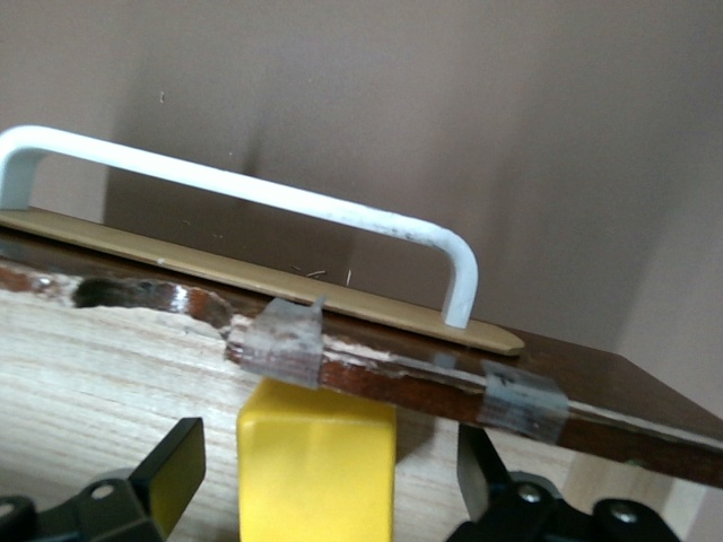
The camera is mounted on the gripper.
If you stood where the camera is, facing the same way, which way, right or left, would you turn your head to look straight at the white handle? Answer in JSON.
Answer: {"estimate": "left"}
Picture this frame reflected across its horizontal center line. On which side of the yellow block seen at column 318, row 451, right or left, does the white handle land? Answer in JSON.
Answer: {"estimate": "left"}
